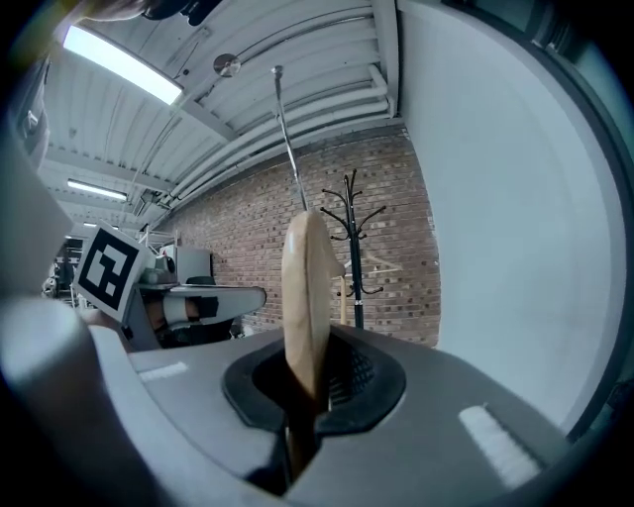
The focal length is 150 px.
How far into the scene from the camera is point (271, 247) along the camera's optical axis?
4.895 feet

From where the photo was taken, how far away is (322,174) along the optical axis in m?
1.347

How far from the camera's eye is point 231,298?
0.129 m

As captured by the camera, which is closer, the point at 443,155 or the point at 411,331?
the point at 443,155

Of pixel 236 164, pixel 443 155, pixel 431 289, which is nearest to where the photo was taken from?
pixel 443 155

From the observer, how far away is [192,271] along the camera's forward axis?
150.1cm

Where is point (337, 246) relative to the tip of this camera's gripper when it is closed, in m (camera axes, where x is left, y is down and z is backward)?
(-0.148, -0.103, -1.161)

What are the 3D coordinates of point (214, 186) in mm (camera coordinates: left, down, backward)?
(1654, -1019, -1949)

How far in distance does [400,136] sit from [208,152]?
2.412m

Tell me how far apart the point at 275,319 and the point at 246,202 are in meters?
1.386

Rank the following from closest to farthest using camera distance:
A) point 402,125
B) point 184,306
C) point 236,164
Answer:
point 184,306
point 402,125
point 236,164

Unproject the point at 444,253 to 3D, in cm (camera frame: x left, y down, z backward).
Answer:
(-87.4, 1.4, -88.9)

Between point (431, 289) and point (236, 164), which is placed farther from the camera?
point (236, 164)

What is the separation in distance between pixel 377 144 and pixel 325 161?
52.9cm

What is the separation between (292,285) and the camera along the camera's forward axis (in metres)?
0.072

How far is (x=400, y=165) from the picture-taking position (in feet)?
3.621

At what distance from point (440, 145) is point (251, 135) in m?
1.564

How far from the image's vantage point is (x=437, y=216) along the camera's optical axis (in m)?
0.931

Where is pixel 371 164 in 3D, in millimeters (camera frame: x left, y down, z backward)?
(-456, -775, -1189)

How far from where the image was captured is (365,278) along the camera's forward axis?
117.7cm

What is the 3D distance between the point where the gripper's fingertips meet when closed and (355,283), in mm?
729

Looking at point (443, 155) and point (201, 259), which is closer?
point (443, 155)

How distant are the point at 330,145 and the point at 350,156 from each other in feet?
0.895

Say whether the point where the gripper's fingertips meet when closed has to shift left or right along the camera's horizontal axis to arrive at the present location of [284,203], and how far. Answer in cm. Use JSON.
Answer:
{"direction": "left", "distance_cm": 35.8}

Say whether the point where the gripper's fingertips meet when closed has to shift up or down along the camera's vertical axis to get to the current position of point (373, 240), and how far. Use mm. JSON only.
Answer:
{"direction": "up", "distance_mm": 148}

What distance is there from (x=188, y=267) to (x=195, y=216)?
3.804ft

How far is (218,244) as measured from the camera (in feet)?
5.923
